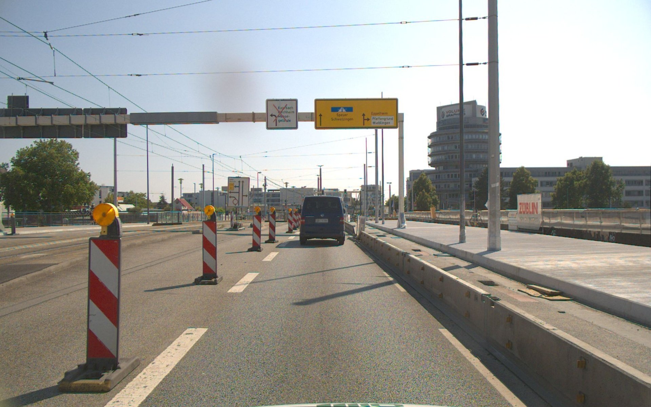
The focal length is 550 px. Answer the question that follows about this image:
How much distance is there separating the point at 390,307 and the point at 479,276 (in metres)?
4.51

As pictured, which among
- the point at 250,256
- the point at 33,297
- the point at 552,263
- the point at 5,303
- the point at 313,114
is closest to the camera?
the point at 5,303

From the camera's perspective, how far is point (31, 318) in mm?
7297

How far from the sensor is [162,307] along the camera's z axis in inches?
324

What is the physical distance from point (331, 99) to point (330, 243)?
1724 cm

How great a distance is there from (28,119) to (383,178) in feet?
98.8

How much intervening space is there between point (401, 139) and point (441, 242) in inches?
714

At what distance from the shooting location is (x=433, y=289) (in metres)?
9.08

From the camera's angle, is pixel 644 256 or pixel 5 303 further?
pixel 644 256

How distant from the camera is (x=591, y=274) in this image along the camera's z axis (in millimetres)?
10873

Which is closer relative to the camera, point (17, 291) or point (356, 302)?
point (356, 302)

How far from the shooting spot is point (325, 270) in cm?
1311

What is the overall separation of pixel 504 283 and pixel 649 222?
916cm

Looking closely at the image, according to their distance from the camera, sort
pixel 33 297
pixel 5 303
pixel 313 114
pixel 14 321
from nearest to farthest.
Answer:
1. pixel 14 321
2. pixel 5 303
3. pixel 33 297
4. pixel 313 114

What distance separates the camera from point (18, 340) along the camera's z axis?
241 inches

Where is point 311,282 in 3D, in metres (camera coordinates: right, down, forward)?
(-0.40, 1.58, 10.99)

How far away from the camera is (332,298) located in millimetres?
9033

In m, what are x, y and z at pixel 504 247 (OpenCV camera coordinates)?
(5.72, 1.47, 18.02)

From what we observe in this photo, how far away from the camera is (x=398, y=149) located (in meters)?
38.3

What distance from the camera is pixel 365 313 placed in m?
7.89

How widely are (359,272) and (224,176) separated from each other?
26627 millimetres

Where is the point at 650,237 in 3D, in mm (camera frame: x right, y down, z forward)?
(10471, 1155, 17952)

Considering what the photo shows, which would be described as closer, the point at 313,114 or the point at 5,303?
the point at 5,303
